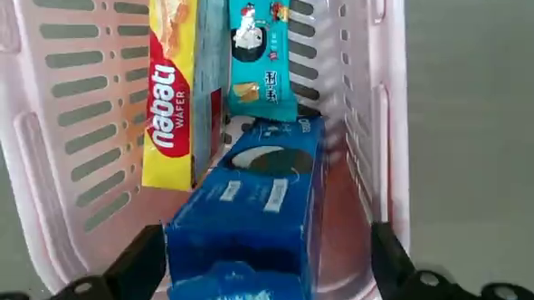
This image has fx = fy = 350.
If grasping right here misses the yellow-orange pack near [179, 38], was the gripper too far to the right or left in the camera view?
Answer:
right
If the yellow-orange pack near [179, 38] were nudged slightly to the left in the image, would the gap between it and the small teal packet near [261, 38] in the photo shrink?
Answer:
no
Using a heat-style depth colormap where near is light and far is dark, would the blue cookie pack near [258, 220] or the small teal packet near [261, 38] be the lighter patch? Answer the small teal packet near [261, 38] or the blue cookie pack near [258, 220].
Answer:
the blue cookie pack
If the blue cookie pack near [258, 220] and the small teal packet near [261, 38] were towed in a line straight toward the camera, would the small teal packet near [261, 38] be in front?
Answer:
no
